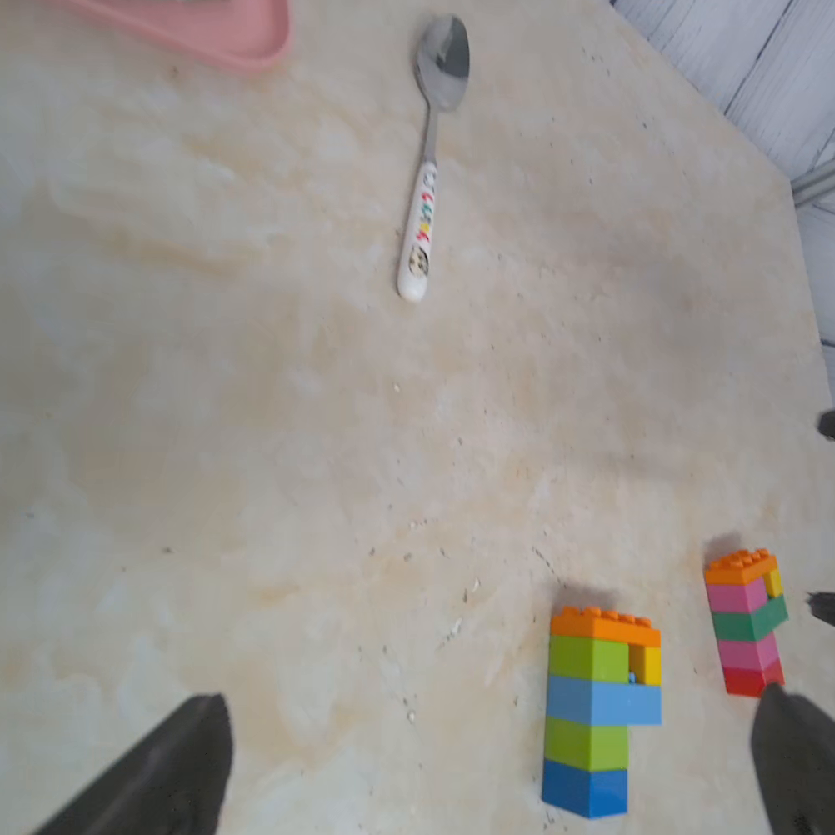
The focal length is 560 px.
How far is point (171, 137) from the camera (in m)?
0.232
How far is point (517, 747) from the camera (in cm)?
28.5
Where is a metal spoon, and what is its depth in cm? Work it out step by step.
Position in the image: (426, 159)
Endpoints: (424, 297), (445, 14)
Apparent size = sqrt((445 - 424)^2 + (297 - 14)^2) = 284 px
True size ≈ 17.1 cm
Distance from the camera = focal length * true size / apparent size = 560 * 17.1 / 284 = 33.7 cm
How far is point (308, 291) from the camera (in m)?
0.260
